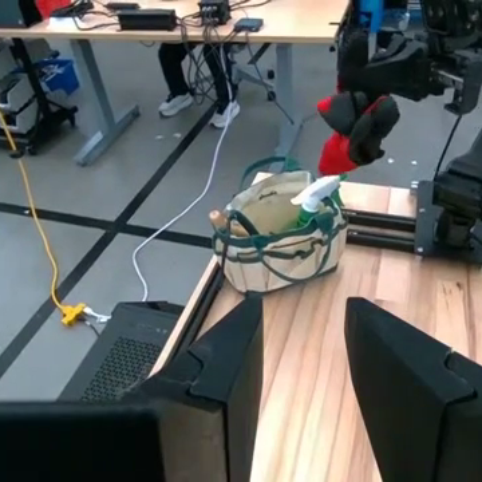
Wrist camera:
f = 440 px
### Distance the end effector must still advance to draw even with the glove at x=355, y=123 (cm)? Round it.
Approximately 37cm.

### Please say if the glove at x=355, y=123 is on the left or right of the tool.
right

